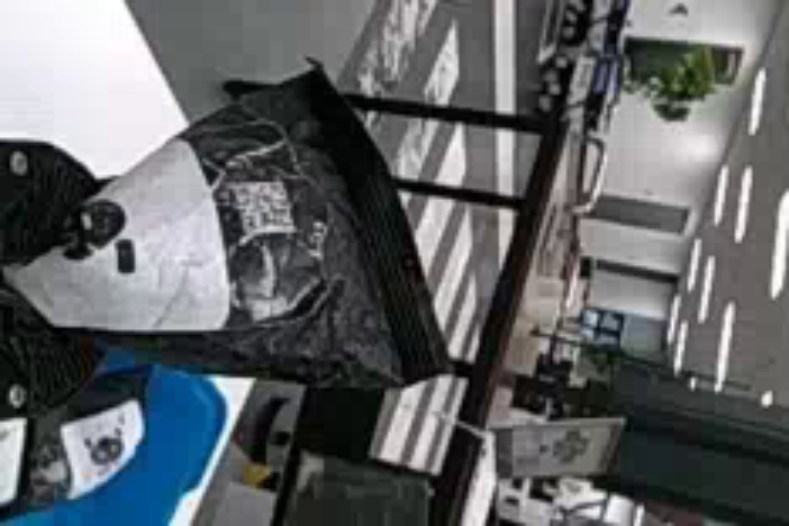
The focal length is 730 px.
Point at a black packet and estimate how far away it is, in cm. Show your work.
Pixel: (234, 261)
Edge pixels: (92, 336), (402, 212)
Size in pixels = √((402 - 92)² + (336 - 212)²) = 334 px
Actual size ≈ 9.1 cm
Depth = focal length × actual size / size in pixels = 730 × 9.1 / 334 = 19.9 cm
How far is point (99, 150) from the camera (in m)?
0.527
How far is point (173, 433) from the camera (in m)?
0.564
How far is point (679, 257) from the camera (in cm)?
854.8
